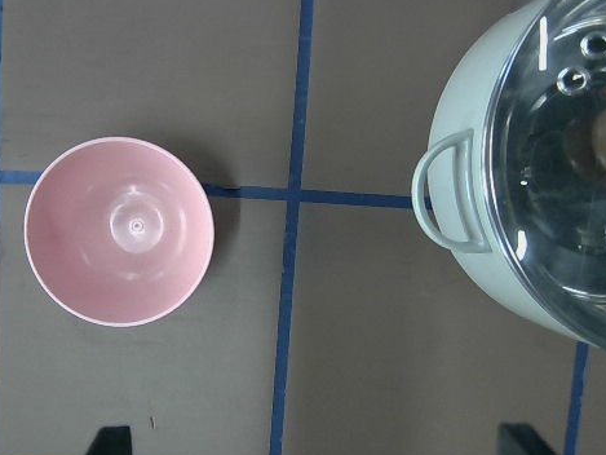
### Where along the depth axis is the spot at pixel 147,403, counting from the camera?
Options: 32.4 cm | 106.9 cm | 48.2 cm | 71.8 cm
48.2 cm

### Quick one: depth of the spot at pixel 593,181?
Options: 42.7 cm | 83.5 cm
42.7 cm

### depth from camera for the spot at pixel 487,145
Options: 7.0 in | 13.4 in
13.4 in

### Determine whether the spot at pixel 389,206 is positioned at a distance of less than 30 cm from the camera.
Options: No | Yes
No

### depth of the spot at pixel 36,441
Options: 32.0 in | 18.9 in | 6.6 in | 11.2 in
18.9 in

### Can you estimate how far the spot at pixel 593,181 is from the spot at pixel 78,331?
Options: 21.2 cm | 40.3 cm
40.3 cm

